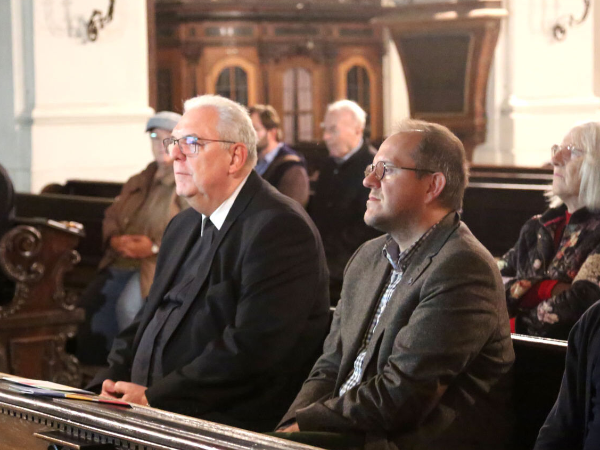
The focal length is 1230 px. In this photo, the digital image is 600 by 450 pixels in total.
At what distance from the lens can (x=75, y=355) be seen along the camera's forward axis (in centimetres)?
599

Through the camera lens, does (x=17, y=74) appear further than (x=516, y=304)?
Yes

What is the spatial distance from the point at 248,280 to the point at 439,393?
77 cm

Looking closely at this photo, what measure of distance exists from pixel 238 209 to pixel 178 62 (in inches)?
373

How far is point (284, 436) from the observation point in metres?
2.76

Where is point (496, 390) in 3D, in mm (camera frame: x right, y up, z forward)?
(458, -384, 2853)

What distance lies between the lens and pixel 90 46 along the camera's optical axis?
9241mm

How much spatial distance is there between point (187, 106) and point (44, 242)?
2.27m

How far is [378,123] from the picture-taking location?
558 inches

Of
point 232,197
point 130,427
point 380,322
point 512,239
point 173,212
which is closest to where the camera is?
point 130,427

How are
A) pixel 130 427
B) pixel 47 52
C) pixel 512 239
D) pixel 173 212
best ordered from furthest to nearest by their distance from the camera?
pixel 47 52, pixel 512 239, pixel 173 212, pixel 130 427

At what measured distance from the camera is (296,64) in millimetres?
13372

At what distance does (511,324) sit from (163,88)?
9383 mm

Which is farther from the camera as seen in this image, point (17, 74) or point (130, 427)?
point (17, 74)

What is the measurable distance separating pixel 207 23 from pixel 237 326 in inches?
387

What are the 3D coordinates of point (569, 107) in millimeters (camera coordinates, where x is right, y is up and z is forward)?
(2558, 1114, 11696)

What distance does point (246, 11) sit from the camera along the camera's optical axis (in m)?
12.9

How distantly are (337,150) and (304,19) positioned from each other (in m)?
7.22

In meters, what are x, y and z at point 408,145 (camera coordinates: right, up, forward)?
(0.26, 0.19, 2.92)

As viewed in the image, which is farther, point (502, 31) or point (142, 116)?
point (502, 31)

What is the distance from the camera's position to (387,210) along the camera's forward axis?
2888 millimetres

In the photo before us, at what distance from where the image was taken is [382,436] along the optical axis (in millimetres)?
2743

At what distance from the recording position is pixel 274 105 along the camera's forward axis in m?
13.4
